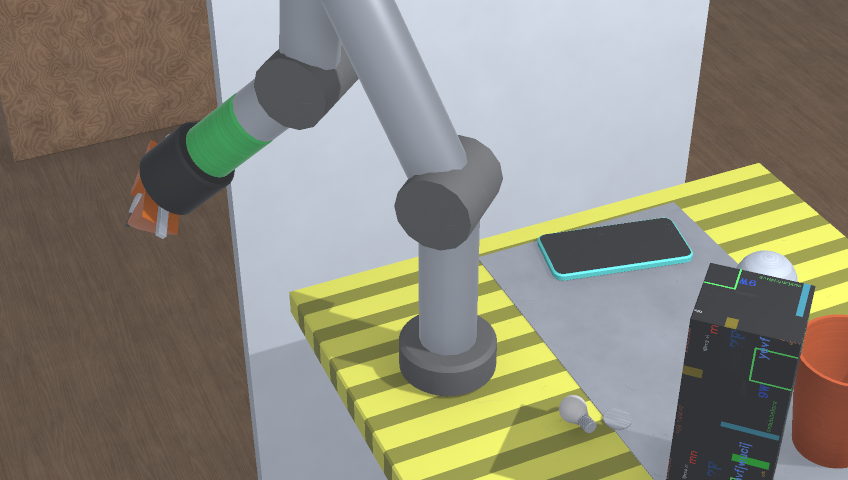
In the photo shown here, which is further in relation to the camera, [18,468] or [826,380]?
[18,468]

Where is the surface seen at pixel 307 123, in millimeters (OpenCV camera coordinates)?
(-96, -96, 1129)

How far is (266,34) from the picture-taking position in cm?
130.8

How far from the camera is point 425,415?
1174 mm

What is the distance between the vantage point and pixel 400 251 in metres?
1.534

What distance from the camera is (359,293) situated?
1308 mm

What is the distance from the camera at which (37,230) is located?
8.432 ft

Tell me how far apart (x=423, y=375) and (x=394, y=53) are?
0.297m

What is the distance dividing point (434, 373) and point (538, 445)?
108mm

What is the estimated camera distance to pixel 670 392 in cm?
119.5

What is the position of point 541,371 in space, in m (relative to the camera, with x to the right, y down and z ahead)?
(0.105, 0.117, 1.219)

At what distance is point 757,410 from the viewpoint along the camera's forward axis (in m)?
1.003

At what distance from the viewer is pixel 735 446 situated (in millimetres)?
1031

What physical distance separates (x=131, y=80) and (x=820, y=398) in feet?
6.435

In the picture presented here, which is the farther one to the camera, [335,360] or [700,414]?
[335,360]

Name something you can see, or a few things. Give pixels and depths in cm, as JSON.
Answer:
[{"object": "box", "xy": [738, 375], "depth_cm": 99.1}, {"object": "coin", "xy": [617, 418], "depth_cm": 116.6}]

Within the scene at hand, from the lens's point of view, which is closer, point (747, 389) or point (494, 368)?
point (747, 389)

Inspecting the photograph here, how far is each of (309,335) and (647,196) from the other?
400mm
